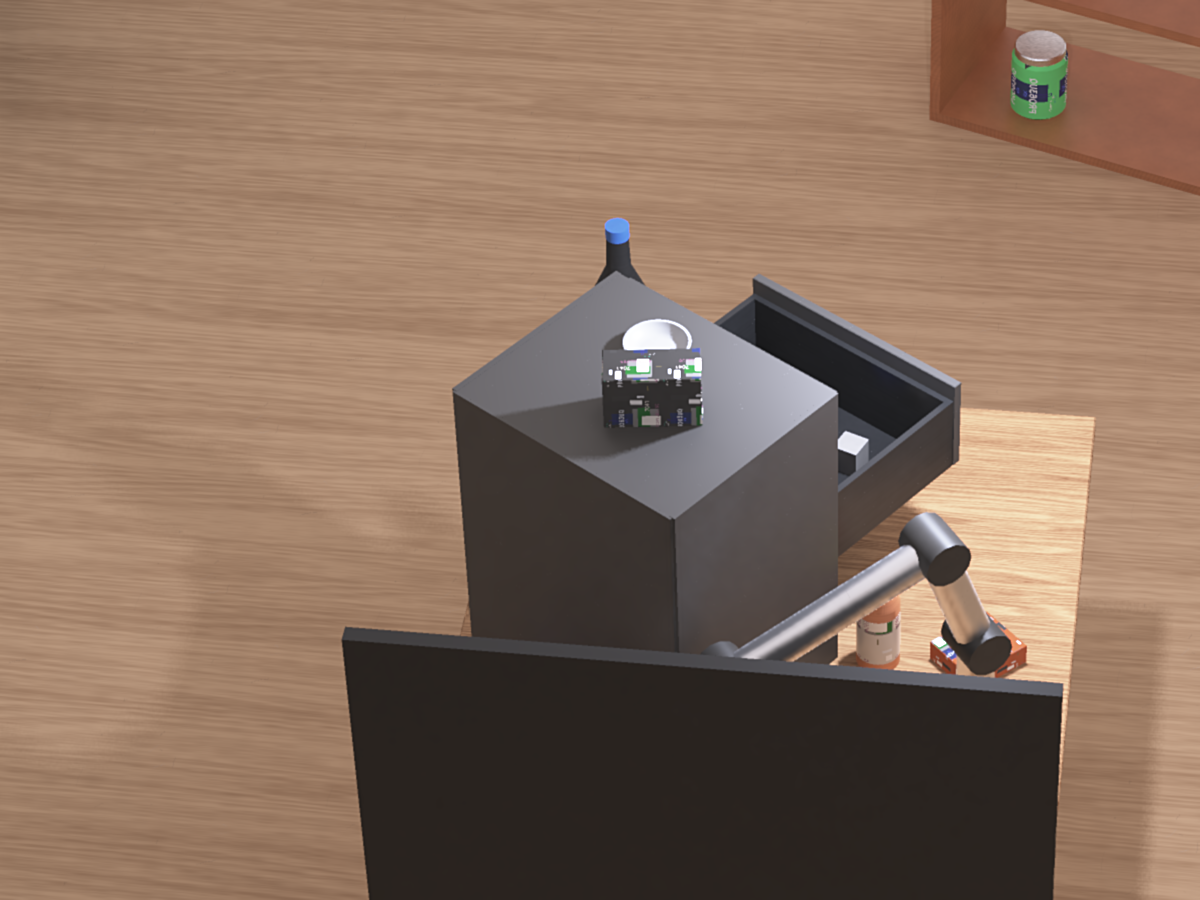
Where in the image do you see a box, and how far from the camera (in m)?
(652, 387), 4.878 m

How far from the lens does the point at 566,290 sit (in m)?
6.73

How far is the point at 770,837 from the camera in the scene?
15.397 feet

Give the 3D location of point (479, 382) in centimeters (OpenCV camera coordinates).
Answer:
(-13.9, -7.8, 498.6)

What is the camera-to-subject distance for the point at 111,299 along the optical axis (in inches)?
265.98

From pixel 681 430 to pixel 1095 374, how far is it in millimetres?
1755

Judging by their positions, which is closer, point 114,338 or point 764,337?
point 764,337

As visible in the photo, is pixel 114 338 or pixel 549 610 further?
pixel 114 338

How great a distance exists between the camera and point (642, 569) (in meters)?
4.89

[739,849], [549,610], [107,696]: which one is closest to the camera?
[739,849]

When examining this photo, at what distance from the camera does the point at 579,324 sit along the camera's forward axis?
5058 mm

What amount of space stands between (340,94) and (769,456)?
7.870 feet

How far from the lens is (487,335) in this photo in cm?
665.7

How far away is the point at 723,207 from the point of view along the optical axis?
6.87 meters

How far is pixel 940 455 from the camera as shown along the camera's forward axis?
522.7cm

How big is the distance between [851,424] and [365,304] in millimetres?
1569

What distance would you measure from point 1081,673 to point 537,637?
1.20m

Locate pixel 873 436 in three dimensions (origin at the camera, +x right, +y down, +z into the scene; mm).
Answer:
(335, -17, 5302)
